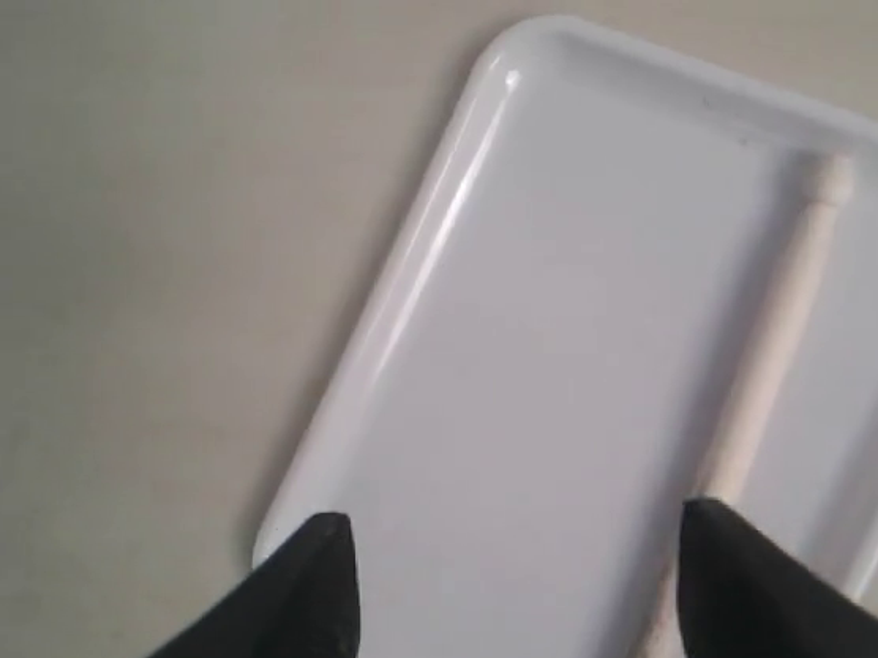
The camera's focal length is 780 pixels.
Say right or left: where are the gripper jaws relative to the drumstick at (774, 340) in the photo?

Left

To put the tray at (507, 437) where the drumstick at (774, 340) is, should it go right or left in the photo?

Right

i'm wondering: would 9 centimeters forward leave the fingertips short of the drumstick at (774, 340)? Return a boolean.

True

